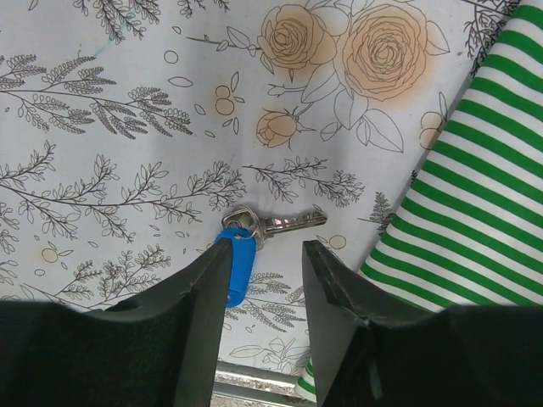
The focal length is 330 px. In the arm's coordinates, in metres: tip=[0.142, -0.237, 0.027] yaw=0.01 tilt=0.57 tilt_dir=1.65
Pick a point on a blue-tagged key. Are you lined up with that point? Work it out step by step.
Blue-tagged key: pixel (248, 231)
Spot straight below the gripper: (267, 231)
Error right in the image ≈ -0.010 m
Error up in the image ≈ 0.000 m
Image right, in the arm's axes = (cos(yaw), sin(yaw)) = (cos(0.01), sin(0.01)) = (1.000, 0.010)
Image up, in the arm's axes = (-sin(yaw), cos(yaw)) = (-0.010, 1.000)
Move = error right * image right + error up * image up = -0.010 * (1.000, 0.010) + 0.000 * (-0.010, 1.000) = (-0.010, 0.000) m
Target = tip + move = (0.142, -0.237) + (-0.010, 0.000) = (0.132, -0.237) m
Distance to move = sqrt((-0.010)^2 + 0.000^2) = 0.010 m
Lined up (within 0.02 m)? 0.010 < 0.02, so yes
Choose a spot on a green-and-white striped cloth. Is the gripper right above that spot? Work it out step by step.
Green-and-white striped cloth: pixel (462, 241)
Spot straight below the gripper: (267, 231)
Error right in the image ≈ 0.096 m
Error up in the image ≈ 0.000 m
Image right, in the arm's axes = (cos(yaw), sin(yaw)) = (cos(0.01), sin(0.01)) = (1.000, 0.010)
Image up, in the arm's axes = (-sin(yaw), cos(yaw)) = (-0.010, 1.000)
Move = error right * image right + error up * image up = 0.096 * (1.000, 0.010) + 0.000 * (-0.010, 1.000) = (0.096, 0.001) m
Target = tip + move = (0.142, -0.237) + (0.096, 0.001) = (0.238, -0.236) m
Distance to move = sqrt(0.096^2 + 0.001^2) = 0.096 m
Lined up (within 0.02 m)? 0.096 >= 0.02, so no
